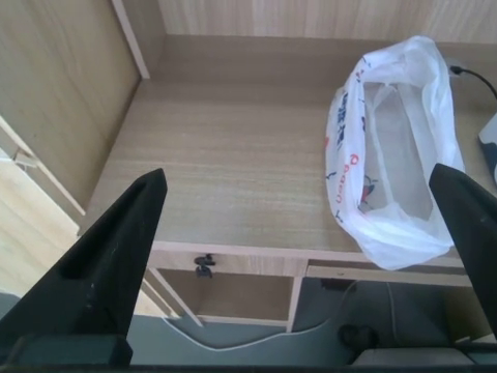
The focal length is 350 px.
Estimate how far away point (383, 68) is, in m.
0.55
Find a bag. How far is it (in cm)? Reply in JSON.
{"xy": [390, 138], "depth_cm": 55.0}
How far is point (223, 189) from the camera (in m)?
0.50
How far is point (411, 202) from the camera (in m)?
0.48
